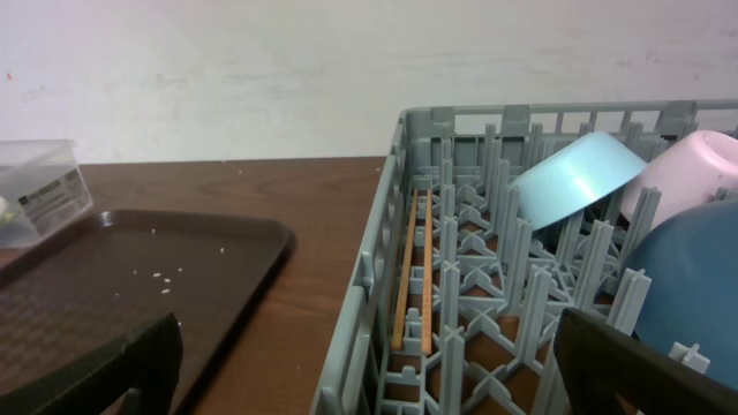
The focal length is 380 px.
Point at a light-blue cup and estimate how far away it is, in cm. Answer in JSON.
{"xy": [595, 165], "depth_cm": 30.5}
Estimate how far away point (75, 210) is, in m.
0.508
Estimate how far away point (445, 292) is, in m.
0.243
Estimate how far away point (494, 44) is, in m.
0.521
